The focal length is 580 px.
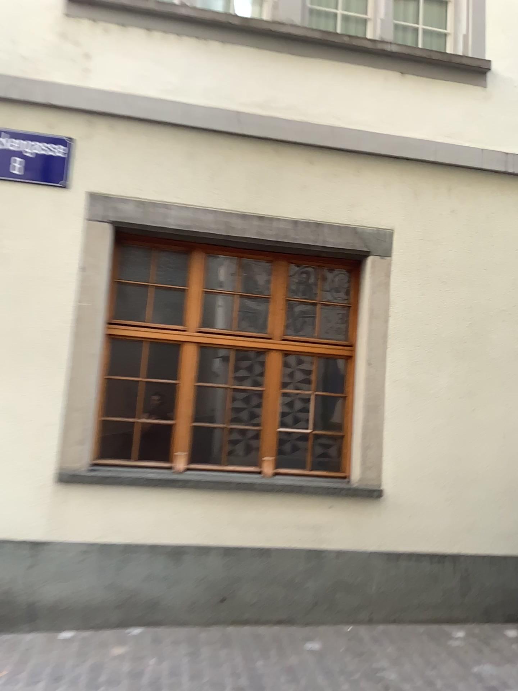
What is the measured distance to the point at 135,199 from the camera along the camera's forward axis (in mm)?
4406

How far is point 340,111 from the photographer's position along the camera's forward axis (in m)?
4.82

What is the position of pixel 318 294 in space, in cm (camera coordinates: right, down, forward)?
(49, -42, 491)

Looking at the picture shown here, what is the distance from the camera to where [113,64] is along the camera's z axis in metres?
4.50

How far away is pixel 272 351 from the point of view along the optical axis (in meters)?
4.74

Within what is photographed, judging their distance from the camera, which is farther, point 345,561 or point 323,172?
point 323,172

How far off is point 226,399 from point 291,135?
7.14 ft

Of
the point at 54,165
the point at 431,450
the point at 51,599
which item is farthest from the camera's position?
the point at 431,450

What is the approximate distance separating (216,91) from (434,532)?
3.86 meters

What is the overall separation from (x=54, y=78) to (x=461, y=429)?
413 cm

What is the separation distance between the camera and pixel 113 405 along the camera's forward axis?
4504 millimetres

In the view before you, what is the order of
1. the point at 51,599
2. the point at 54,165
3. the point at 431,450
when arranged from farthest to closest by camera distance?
the point at 431,450, the point at 54,165, the point at 51,599

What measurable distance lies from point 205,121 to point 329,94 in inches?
45.9

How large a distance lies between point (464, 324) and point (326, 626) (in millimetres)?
2586

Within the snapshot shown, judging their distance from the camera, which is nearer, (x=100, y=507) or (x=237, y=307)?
(x=100, y=507)

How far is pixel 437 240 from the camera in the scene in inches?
191

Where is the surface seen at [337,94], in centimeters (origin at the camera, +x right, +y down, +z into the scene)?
(66, -212, 495)

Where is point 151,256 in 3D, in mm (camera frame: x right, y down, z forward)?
(-872, -696, 4637)

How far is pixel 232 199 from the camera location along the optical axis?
15.0 ft

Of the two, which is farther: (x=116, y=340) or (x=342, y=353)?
(x=342, y=353)

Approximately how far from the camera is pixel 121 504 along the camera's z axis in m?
4.17

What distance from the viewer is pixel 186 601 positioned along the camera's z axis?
4133 millimetres

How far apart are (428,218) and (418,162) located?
493 millimetres
